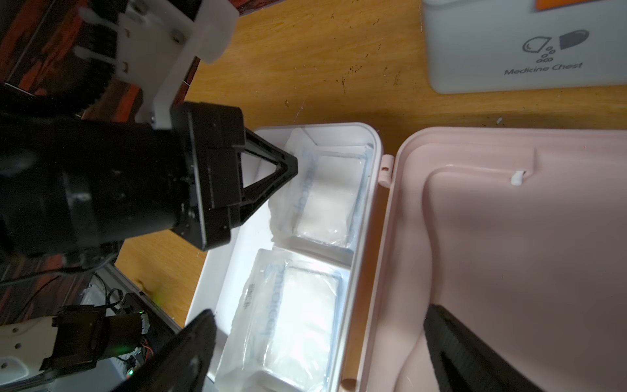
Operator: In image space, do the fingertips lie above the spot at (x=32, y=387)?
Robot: yes
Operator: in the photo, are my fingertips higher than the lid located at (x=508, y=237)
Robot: no
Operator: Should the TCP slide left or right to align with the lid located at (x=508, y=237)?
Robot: right
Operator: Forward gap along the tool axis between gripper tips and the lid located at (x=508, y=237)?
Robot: approximately 5.7 centimeters
